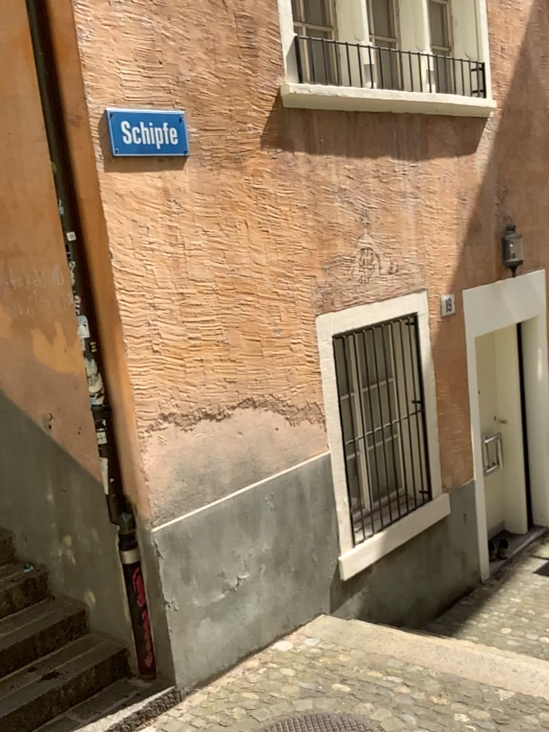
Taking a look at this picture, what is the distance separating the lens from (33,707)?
431cm

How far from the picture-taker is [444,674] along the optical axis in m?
4.54

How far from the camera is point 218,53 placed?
189 inches

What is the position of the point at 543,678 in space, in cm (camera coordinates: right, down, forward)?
(138, 160, 438)

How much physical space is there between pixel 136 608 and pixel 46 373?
52.3 inches

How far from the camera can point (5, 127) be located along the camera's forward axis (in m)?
4.45

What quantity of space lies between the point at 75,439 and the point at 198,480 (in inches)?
26.9

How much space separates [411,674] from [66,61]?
3.48 metres

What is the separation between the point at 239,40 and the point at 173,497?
250cm

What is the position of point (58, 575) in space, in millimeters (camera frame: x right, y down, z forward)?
(-1226, 1189, 4966)

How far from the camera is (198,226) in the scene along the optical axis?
185 inches

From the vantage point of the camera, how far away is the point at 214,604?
483cm

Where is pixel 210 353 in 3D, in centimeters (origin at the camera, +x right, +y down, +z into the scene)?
(-35, -7, 478)

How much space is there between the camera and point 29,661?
15.0ft

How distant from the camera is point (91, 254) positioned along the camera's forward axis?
4.25 metres

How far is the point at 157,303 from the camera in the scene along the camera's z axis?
14.7 ft
